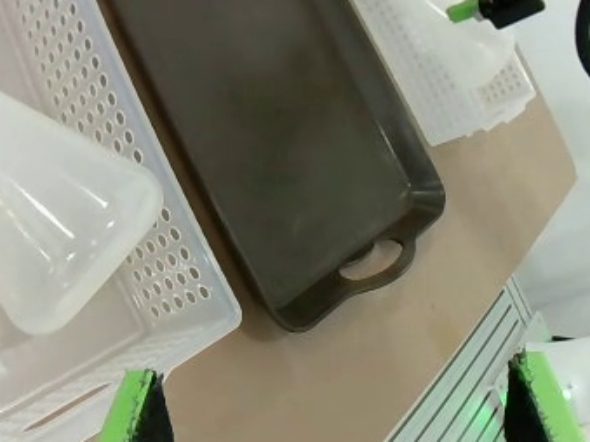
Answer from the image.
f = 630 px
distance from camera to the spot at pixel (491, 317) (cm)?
about 94.9 centimeters
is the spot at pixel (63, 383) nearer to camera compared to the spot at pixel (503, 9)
yes
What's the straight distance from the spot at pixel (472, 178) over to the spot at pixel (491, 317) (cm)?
about 31.0 centimeters
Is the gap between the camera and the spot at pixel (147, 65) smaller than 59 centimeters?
yes
